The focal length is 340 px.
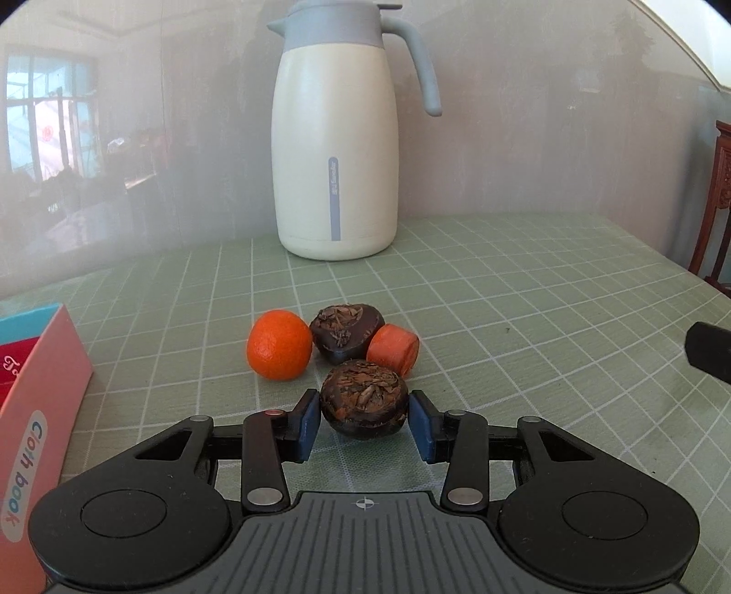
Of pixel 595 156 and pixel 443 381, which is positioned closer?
pixel 443 381

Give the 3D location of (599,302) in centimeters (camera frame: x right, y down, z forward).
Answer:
(22.0, -1.2, 26.6)

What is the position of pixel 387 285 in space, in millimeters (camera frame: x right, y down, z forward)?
(19, -25, 289)

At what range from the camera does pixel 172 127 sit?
314 mm

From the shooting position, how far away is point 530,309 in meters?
0.258

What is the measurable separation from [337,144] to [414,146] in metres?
0.174

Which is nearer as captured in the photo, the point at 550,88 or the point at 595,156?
the point at 550,88

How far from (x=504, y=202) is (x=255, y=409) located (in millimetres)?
468

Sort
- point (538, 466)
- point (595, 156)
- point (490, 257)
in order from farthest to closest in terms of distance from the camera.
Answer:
point (595, 156) > point (490, 257) > point (538, 466)

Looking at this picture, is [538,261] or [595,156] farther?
[595,156]

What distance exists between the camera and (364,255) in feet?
1.083

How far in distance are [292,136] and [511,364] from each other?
0.851 feet

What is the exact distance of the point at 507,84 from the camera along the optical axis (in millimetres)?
381

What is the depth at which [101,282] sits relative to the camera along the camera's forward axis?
30.7 cm

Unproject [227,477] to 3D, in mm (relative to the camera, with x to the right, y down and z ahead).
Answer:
(-65, 76, 138)

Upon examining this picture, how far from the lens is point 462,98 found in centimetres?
38.0

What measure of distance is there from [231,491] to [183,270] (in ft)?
0.868

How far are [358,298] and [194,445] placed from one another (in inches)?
8.08

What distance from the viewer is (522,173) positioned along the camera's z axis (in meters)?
0.461

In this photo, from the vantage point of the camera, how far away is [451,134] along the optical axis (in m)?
0.404

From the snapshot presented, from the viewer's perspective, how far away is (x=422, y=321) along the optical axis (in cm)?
24.5

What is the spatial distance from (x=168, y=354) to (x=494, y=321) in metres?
0.240

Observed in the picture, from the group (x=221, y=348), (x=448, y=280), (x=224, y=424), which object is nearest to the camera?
(x=224, y=424)
